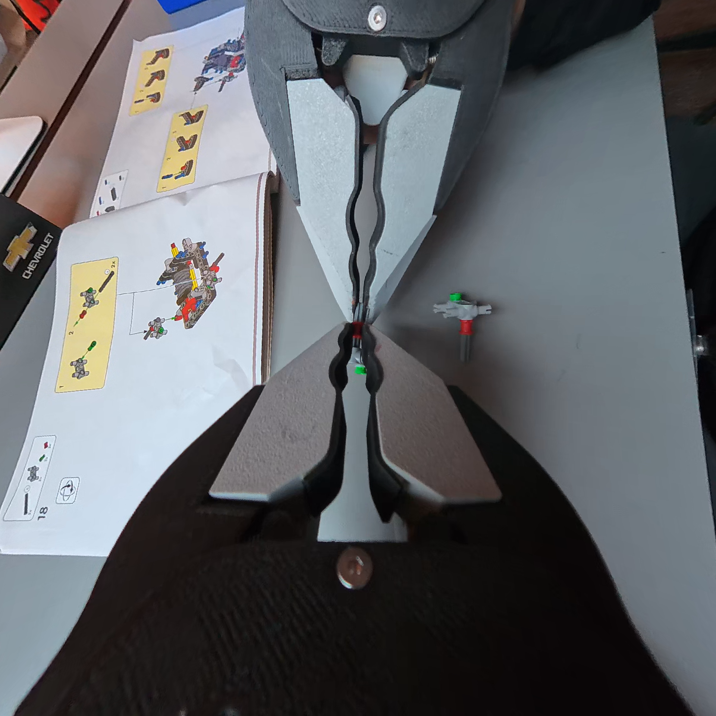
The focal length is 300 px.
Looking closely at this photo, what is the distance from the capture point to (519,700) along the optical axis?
0.04 meters

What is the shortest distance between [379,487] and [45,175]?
0.49m

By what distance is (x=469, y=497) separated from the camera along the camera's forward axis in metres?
0.06

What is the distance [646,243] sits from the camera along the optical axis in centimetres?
16.4

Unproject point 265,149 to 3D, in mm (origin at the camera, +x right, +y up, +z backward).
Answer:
(-78, 175, -252)

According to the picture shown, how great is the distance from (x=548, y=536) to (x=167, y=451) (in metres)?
0.21

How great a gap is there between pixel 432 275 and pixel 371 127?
0.09m

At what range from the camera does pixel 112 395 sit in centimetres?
21.6

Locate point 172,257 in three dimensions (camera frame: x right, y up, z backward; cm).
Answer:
(-14.5, 7.8, -23.5)

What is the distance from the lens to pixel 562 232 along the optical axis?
176 mm

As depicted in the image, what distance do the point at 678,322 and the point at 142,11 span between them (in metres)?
0.67

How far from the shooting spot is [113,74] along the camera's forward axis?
364mm

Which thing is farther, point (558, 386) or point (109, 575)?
point (558, 386)

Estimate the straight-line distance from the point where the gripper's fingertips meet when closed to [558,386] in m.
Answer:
0.11

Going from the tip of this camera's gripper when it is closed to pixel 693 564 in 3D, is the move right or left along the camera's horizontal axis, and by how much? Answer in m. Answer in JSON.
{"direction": "right", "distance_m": 0.137}

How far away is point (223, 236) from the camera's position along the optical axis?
8.80 inches

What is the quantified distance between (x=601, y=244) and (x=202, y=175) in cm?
30.2

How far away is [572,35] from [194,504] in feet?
1.06

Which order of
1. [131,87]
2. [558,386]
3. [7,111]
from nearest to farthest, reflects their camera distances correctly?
[558,386] < [131,87] < [7,111]

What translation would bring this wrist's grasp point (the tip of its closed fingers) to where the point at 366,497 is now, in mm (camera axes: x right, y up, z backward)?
(5, -89, -7)

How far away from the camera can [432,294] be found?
0.605ft

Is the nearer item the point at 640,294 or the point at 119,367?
the point at 640,294

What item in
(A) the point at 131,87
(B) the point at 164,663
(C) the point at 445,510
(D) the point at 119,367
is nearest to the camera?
(B) the point at 164,663

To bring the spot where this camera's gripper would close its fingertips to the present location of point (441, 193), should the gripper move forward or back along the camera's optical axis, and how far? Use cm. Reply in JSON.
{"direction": "back", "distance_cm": 2.9}

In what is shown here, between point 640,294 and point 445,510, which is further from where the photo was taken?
point 640,294

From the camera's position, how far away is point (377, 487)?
0.08 m

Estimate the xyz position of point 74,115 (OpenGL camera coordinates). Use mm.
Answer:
(-336, 288, -357)
